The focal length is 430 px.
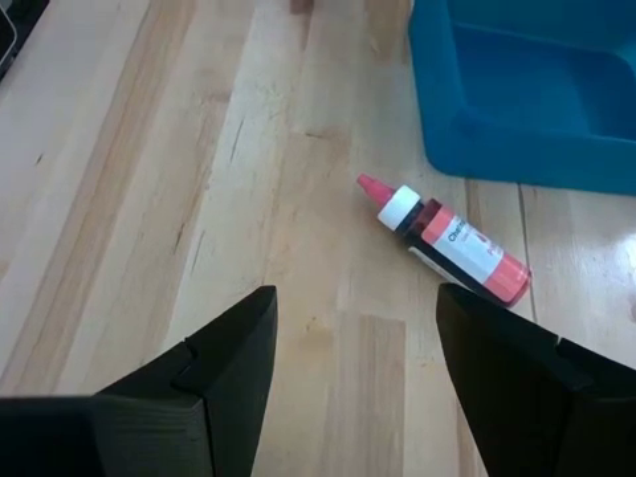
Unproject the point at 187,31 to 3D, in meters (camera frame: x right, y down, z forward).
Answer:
(-0.097, -0.155, 0.322)

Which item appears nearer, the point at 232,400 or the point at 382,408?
the point at 232,400

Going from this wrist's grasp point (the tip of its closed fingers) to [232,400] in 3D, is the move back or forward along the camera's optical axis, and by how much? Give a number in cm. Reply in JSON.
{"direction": "back", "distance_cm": 3.9}

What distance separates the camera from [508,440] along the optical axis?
0.244 feet

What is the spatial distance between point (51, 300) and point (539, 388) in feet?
0.77

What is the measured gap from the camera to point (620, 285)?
29.9cm

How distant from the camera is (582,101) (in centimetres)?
37.8

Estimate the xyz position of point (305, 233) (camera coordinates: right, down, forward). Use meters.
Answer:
(-0.008, -0.003, 0.268)

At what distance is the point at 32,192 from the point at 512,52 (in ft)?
1.30

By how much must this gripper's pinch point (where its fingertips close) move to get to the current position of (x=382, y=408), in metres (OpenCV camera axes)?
(0.022, 0.074, 0.123)

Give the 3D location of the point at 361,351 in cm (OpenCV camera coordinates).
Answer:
(2.4, 6.4, 24.4)

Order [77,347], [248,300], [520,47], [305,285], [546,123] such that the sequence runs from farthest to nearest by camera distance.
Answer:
1. [520,47]
2. [546,123]
3. [305,285]
4. [77,347]
5. [248,300]

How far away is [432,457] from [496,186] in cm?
19.2

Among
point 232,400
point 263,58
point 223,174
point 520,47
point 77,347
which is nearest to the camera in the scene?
point 232,400

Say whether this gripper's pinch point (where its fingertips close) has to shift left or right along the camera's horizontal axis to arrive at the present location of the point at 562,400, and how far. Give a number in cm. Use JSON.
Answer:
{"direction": "right", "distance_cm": 2.1}

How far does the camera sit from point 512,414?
7.2cm

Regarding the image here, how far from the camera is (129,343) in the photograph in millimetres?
222

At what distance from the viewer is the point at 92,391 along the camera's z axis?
0.689 ft

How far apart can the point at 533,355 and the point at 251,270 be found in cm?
19.8

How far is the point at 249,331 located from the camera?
0.257ft

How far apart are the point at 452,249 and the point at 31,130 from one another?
26.2 centimetres

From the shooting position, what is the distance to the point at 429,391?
9.48 inches

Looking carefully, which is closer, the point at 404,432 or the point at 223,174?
the point at 404,432

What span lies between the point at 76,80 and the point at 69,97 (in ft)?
0.05

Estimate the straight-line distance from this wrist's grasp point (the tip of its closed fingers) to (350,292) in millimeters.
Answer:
149

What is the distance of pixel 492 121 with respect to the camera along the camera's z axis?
251 mm
